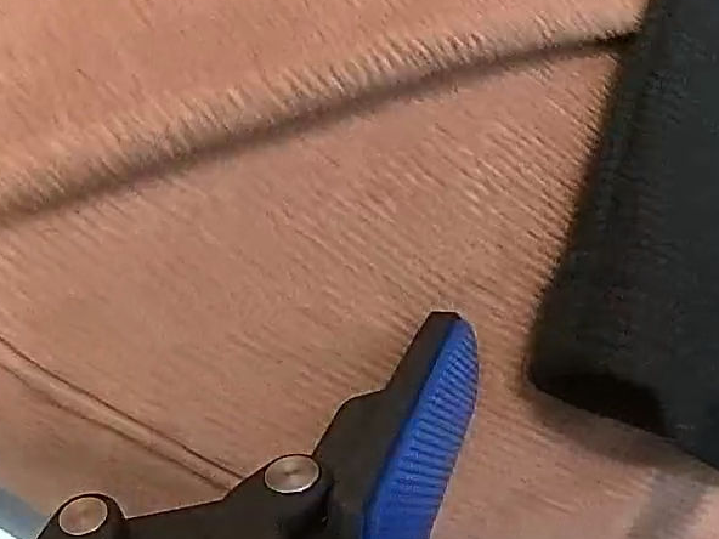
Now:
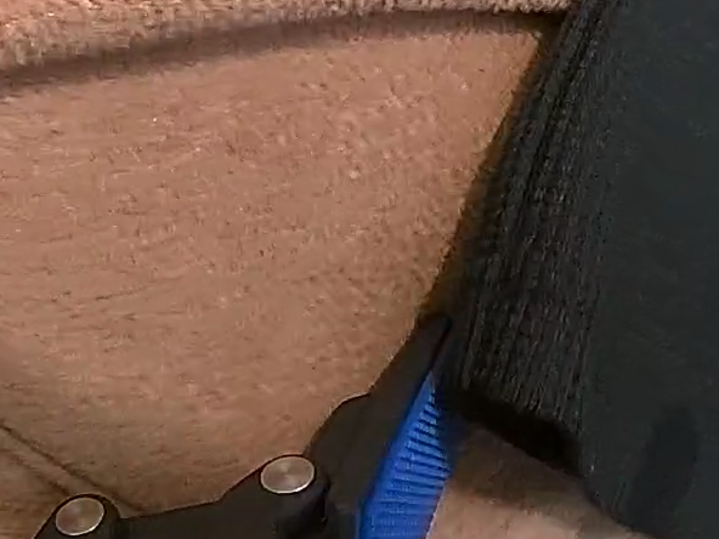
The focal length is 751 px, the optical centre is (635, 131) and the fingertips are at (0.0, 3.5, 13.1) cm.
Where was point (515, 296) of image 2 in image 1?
[610, 285]
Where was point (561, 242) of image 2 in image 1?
[648, 236]
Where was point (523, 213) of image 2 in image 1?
[612, 215]
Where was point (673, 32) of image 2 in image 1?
out of view
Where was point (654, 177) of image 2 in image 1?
out of view
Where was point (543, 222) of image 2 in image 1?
[631, 221]
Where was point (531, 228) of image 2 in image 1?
[620, 227]
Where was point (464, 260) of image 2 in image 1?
[567, 256]
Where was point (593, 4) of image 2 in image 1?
[658, 22]
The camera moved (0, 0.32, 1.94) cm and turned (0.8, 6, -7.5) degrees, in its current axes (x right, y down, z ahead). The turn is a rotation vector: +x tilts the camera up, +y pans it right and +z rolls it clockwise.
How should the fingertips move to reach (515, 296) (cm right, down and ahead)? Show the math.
In image 1: (610, 285)
Lens distortion: too large to triangulate
Estimated depth: about 11.4 cm
Right of the camera = (x - centre x) * depth / focal length = (515 - 635) * 11.4 / 751 = -1.8 cm
Down from the camera = (y - centre y) * depth / focal length = (296 - 131) * 11.4 / 751 = 2.5 cm
Offset = (right, down, depth) - fingertips = (-1.8, 2.5, 11.4) - (0.0, 3.5, 13.1) = (-1.8, -1.0, -1.7) cm
Would the fingertips close on that exact spot? maybe
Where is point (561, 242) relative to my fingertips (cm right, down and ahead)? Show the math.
In image 1: (648, 236)
Lens distortion: small
Corrected for the turn = (648, 236) rotated by (-0.8, -6, 7.5) degrees = (555, 243)
Shift in x = 555 - 561 = -6 px, too small to triangulate
Estimated depth: about 12.3 cm
Right of the camera = (x - centre x) * depth / focal length = (561 - 635) * 12.3 / 751 = -1.2 cm
Down from the camera = (y - centre y) * depth / focal length = (242 - 131) * 12.3 / 751 = 1.8 cm
Offset = (right, down, depth) - fingertips = (-1.2, 1.8, 12.3) - (0.0, 3.5, 13.1) = (-1.2, -1.7, -0.8) cm
Would the fingertips close on that exact spot? maybe
